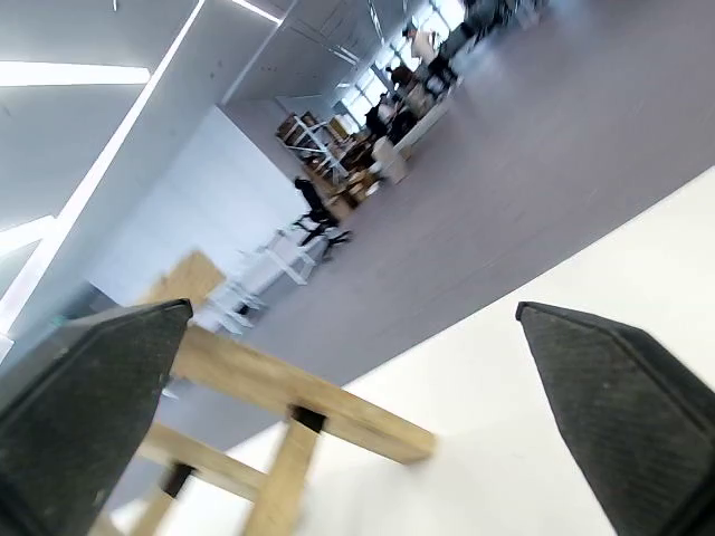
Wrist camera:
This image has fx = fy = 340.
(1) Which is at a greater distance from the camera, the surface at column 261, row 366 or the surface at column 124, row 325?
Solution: the surface at column 261, row 366
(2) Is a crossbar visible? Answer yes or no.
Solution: yes
